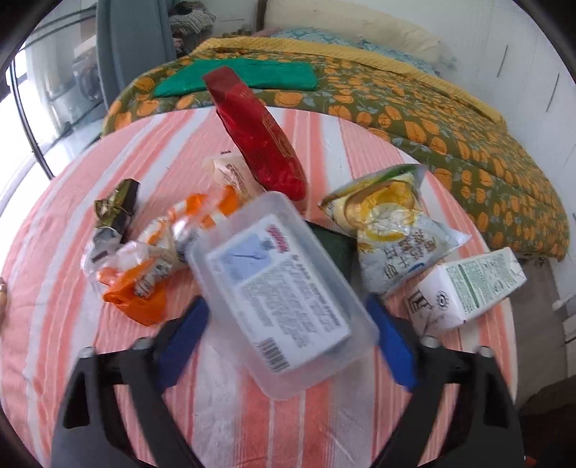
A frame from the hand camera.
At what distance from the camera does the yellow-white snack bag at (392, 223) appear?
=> That's 129 mm.
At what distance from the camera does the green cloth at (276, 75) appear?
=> That's 378 mm.
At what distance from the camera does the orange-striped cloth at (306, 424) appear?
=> That's 94 mm.
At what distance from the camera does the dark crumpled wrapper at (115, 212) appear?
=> That's 131 mm.
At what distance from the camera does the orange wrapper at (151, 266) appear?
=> That's 110 mm.
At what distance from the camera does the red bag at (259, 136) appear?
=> That's 128 mm.
